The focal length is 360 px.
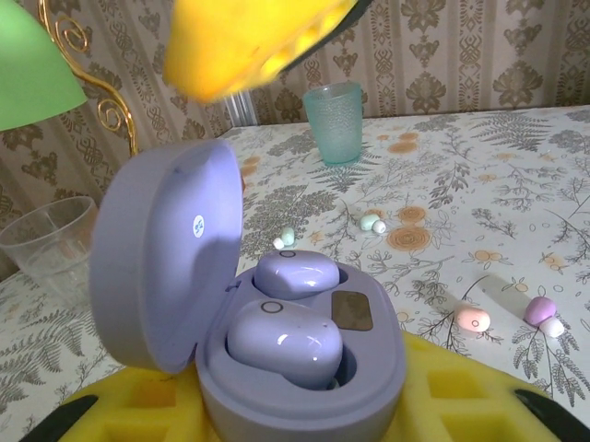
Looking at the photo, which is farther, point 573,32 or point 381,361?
point 573,32

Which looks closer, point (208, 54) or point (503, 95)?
point (208, 54)

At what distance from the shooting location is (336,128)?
466 millimetres

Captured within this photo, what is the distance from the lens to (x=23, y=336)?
0.334 m

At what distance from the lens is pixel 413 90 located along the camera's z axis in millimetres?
644

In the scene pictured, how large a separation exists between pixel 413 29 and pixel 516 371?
0.560 metres

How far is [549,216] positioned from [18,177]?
23.69 inches

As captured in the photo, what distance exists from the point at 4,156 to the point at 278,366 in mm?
536

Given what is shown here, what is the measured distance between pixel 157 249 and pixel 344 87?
47.3 cm

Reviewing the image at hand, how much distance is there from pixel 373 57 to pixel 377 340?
66.7cm

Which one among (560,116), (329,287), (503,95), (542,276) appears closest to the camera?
(329,287)

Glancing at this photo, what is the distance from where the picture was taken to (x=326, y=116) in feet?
1.505

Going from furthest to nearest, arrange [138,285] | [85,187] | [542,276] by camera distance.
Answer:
[85,187]
[542,276]
[138,285]

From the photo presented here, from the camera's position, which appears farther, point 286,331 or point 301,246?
point 301,246

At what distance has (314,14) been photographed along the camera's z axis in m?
0.103

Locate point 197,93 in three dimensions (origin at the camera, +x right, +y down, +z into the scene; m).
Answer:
(-0.031, -0.039, 0.109)

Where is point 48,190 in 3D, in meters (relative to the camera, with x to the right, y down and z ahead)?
(-0.342, -0.043, 0.487)

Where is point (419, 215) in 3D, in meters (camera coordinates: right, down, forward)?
(0.123, -0.006, 0.363)

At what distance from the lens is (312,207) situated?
0.422m

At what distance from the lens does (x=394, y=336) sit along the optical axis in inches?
2.68

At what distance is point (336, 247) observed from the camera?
13.73 inches

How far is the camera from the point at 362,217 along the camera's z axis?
36.7cm

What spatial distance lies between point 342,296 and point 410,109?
65.5 centimetres
